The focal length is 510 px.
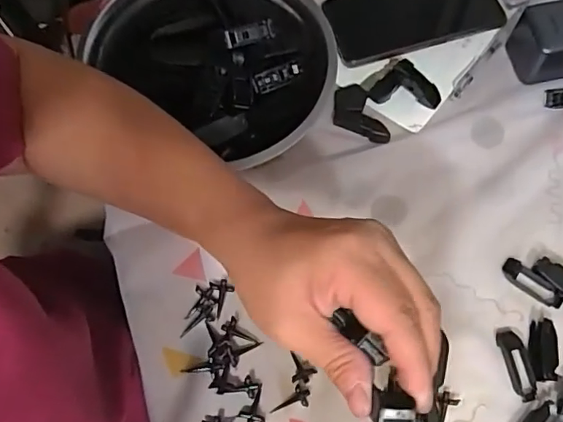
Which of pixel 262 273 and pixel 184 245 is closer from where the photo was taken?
pixel 262 273

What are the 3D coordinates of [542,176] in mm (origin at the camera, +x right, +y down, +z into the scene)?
(233, -31, 436)

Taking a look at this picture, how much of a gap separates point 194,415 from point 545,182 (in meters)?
0.355

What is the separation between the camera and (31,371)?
0.255 meters

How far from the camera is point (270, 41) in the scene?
1.491ft

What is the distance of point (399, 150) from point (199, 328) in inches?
8.99

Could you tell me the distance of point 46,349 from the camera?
266mm

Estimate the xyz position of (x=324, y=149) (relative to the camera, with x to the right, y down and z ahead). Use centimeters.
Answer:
(4.0, -5.4, 46.3)

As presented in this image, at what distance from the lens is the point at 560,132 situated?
0.451 meters

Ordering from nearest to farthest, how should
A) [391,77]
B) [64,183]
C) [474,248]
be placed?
[64,183]
[474,248]
[391,77]

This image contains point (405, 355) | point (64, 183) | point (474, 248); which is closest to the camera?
point (405, 355)

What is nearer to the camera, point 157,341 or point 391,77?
point 157,341

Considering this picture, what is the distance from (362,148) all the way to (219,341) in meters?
0.209

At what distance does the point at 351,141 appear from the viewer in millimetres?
466

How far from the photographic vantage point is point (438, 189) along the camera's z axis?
436mm

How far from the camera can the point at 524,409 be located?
367 mm

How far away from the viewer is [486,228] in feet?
1.385

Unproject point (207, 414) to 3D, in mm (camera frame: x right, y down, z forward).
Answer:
(-56, 155, 380)

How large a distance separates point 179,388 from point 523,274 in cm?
29.6

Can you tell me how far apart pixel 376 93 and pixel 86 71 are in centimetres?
25.3

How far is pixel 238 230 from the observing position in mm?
251

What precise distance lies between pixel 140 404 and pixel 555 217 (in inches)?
14.73

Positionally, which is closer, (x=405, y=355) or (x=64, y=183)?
(x=405, y=355)
